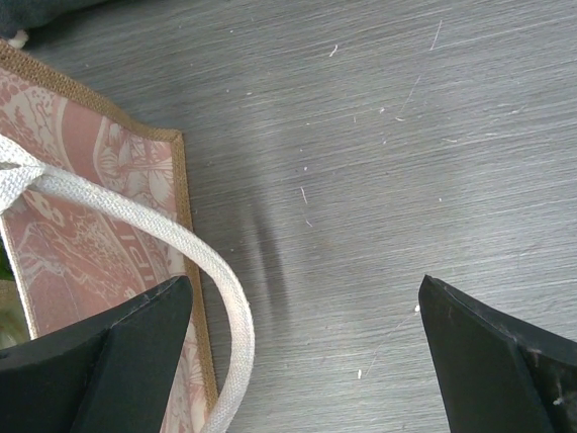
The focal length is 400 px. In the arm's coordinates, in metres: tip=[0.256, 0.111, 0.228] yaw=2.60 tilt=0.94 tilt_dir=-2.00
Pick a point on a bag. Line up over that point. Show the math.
Bag: at (80, 260)
Going straight down, the gripper lands at: (344, 271)
Gap right in the picture ≈ -0.110 m
Gap up in the picture ≈ 0.010 m
Picture right, in the arm's axes = (cos(yaw), sin(yaw)) = (cos(2.60), sin(2.60)) = (-0.857, 0.516)
Picture up, in the arm's axes = (-sin(yaw), cos(yaw)) = (-0.516, -0.857)
Move = gap right · picture right + gap up · picture up = -0.110 · (-0.857, 0.516) + 0.010 · (-0.516, -0.857) = (0.089, -0.065) m
Target = tip + move = (0.256, 0.111) + (0.089, -0.065) = (0.345, 0.046) m
Distance to move = √(0.089² + (-0.065)²) = 0.110 m
Already lined up (within 0.02 m)? 0.110 ≥ 0.02, so no
